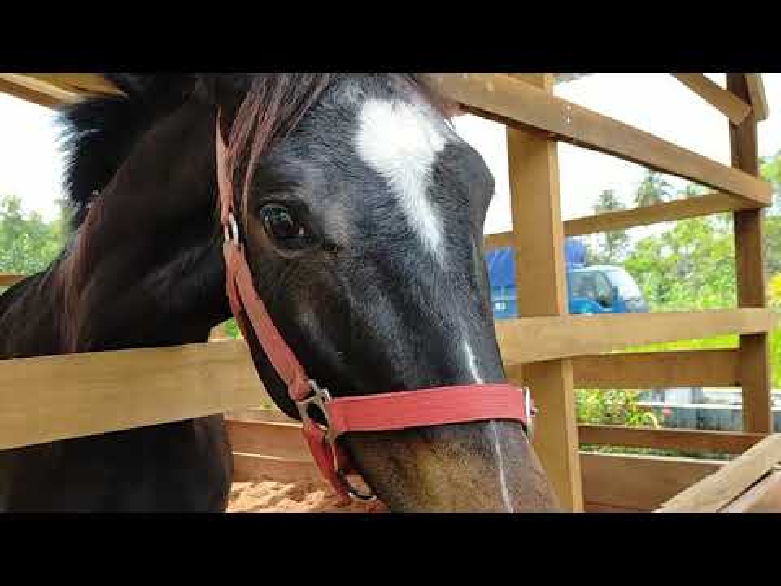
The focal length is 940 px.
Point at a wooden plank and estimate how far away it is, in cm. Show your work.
Pixel: (544, 300)
Edges: (537, 78), (567, 508)
Apparent span = sqrt((567 - 537)**2 + (508 - 78)**2) = 431 px
True span ~ 120.9 cm
Depth = focal length * true span / apparent span = 940 * 120.9 / 431 = 263.7 cm
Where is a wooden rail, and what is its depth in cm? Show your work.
Pixel: (591, 132)
Edges: (435, 77), (770, 194)
Apparent span = sqrt((770 - 435)**2 + (194 - 77)**2) = 355 px
True span ~ 100.1 cm
Depth = focal length * true span / apparent span = 940 * 100.1 / 355 = 265.1 cm
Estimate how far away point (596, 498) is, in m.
4.009
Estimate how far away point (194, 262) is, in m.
2.181
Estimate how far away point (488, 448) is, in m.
1.757
